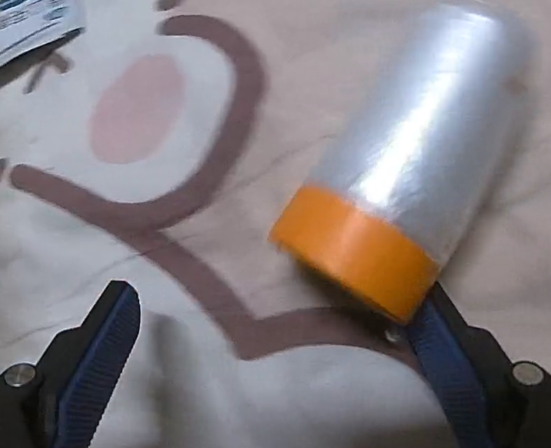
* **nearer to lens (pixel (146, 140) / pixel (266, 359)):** Pixel (266, 359).
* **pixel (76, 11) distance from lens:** 7 inches.
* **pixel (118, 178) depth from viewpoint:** 6 inches.
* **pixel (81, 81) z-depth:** 7 inches.
